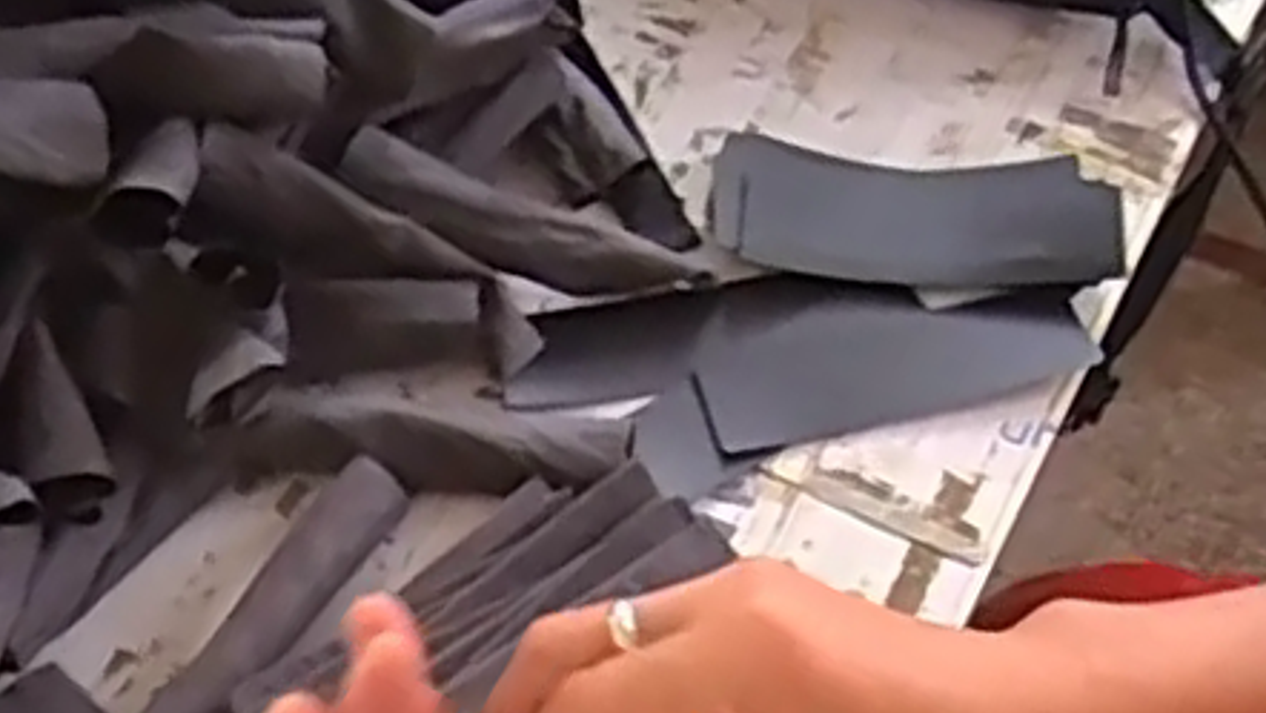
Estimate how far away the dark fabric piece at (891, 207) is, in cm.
64.7
